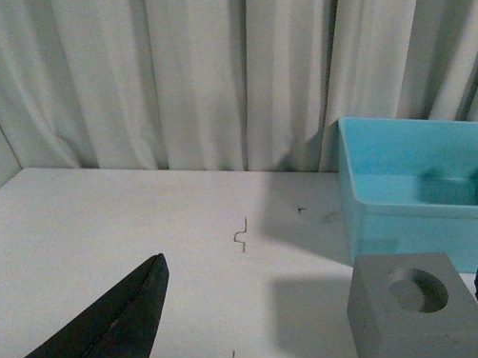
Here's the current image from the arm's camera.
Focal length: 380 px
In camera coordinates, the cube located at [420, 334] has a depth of 0.289 meters.
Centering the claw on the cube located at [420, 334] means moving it 0.099 meters to the right and 0.178 meters down.
